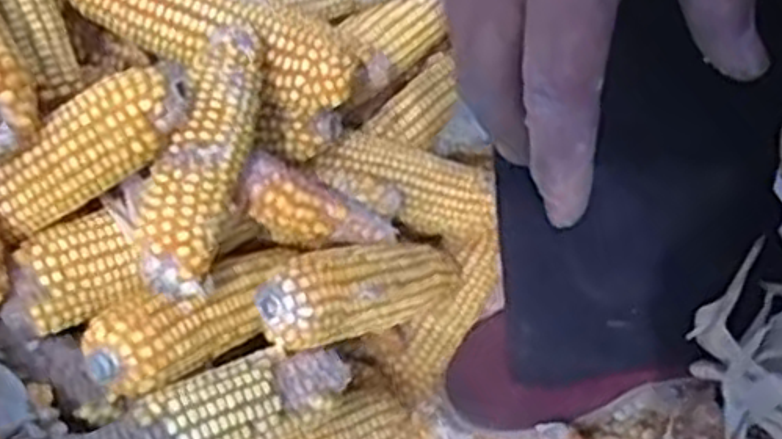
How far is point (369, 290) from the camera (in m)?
0.56
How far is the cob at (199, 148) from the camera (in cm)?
49.5
